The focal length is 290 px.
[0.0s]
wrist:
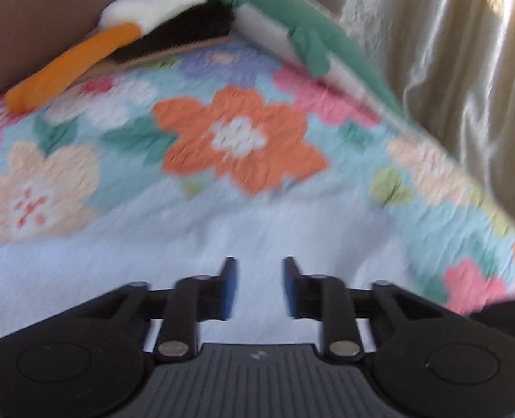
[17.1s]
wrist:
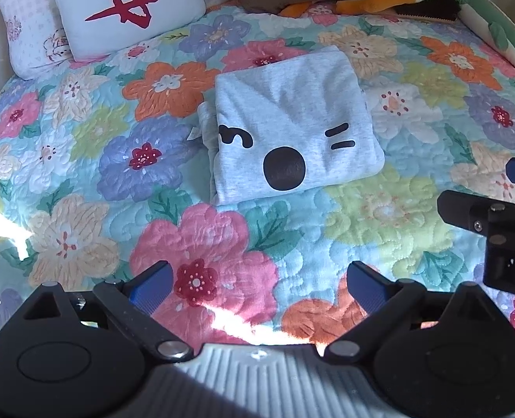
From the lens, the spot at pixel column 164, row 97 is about 42.8 cm away.
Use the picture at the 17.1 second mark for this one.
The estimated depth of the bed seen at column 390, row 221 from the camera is 28.3 cm.
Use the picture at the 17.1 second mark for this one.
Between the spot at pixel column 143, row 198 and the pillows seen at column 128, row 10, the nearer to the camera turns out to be the spot at pixel column 143, row 198.
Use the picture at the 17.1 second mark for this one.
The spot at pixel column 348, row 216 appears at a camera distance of 29.3 cm.
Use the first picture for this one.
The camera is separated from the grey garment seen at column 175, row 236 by 21.6 cm.
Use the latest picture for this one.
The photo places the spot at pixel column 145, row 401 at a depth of 4.5 cm.
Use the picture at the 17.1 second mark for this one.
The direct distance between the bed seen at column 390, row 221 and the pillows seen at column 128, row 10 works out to 62.6 cm.
